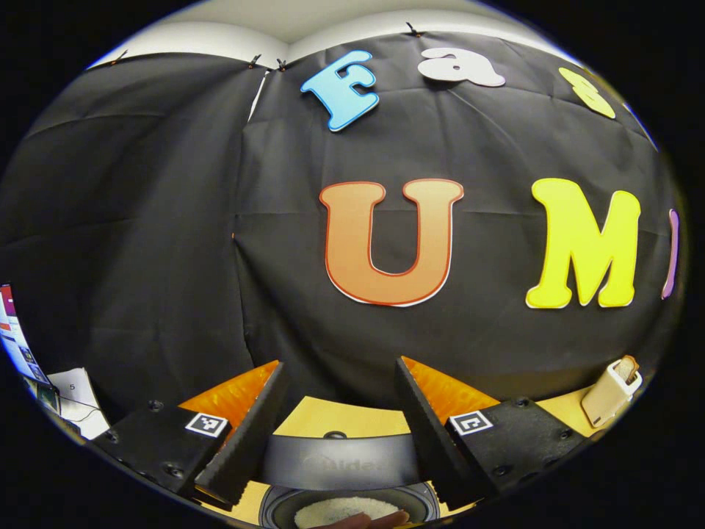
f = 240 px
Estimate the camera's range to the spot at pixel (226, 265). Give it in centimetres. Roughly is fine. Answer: 57
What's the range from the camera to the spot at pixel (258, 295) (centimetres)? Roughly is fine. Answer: 58
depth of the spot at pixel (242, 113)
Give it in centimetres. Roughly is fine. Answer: 54
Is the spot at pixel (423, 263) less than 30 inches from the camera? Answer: Yes.
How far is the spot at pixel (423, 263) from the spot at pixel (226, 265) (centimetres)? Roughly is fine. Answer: 50
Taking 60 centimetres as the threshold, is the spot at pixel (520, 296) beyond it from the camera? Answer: No.
